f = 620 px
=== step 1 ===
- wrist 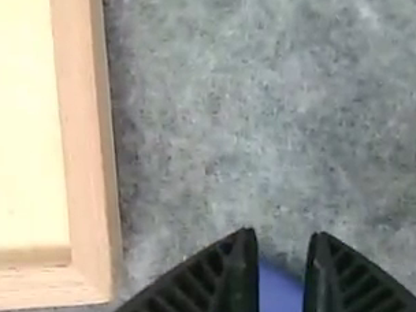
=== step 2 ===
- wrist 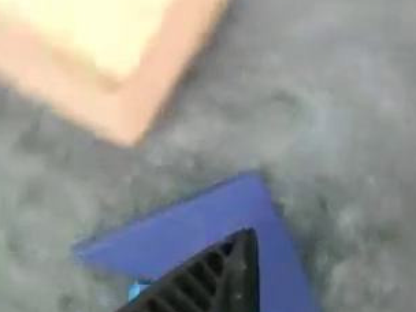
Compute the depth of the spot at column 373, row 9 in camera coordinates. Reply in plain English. The spot at column 373, row 9 appears at a camera distance of 16.1 cm.
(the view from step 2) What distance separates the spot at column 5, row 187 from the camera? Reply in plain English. The photo places the spot at column 5, row 187 at a depth of 15.2 cm.
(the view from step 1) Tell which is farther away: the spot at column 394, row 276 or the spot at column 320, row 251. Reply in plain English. Depth comparison of the spot at column 394, row 276 and the spot at column 320, row 251: the farther is the spot at column 394, row 276.
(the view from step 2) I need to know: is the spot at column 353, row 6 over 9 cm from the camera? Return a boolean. true
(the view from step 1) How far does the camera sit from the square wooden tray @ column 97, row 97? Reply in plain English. Seen from the camera, the square wooden tray @ column 97, row 97 lies at a depth of 15.2 cm.
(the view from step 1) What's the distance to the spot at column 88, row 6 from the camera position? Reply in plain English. The z-distance from the camera to the spot at column 88, row 6 is 15.0 cm.
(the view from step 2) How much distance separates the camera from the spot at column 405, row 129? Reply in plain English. The photo places the spot at column 405, row 129 at a depth of 16.4 cm.
